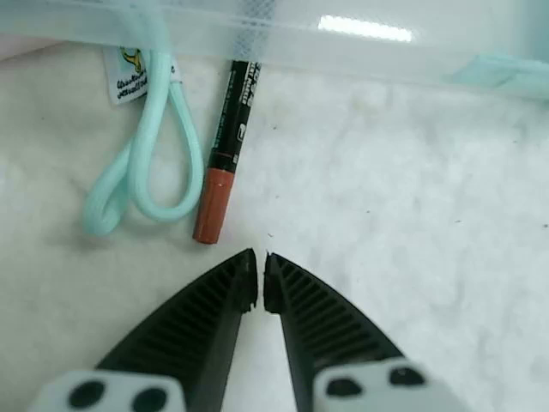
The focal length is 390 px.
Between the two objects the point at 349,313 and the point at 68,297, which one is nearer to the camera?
the point at 349,313

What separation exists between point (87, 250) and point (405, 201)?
0.14 meters

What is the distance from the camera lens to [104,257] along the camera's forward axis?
0.496ft

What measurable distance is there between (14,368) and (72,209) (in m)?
0.06

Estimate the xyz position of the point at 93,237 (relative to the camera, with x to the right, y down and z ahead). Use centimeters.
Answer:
(-7.4, 1.2, 15.1)

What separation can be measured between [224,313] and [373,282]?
0.09 metres

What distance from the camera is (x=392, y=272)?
0.17 metres

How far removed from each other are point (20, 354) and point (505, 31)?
0.799 feet

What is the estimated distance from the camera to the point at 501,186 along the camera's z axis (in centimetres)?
18.3

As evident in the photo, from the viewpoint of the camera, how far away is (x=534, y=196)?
185mm

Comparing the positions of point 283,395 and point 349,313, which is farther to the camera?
point 283,395

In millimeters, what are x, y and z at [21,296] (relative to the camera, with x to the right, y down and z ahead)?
(-97, 33, 143)

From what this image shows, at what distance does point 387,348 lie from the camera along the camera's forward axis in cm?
9.1

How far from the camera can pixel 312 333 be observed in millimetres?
97

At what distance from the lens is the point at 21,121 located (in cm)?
15.0

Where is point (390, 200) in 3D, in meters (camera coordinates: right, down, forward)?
(0.048, -0.003, 0.175)

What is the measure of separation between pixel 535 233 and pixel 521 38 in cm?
9.2

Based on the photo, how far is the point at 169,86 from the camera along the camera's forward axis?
0.505 ft

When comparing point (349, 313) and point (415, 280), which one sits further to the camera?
point (415, 280)

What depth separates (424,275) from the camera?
6.91 inches

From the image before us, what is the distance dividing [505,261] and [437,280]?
35mm
